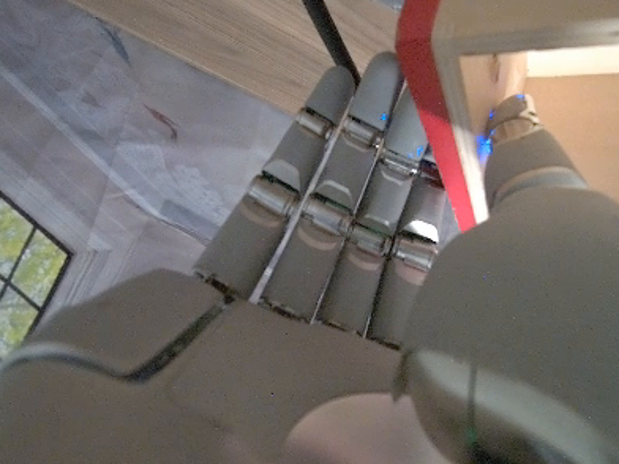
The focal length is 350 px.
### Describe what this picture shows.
A grey robotic hand with jointed fingers is seen up close beside a wooden object with a red edge, with a paned window off to the left.

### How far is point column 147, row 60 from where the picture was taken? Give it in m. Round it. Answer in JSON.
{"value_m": 0.51}

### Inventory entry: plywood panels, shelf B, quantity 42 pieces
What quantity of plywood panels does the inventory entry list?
The entry lists 42 pieces.

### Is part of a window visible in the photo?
Yes, part of a window with dark bars is visible.

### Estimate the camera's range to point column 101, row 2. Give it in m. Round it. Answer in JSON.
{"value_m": 0.48}

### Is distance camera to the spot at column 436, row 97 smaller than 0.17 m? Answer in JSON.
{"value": true}

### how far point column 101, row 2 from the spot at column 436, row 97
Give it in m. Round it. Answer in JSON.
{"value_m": 0.53}

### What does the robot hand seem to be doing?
Holding a red-edged wooden object

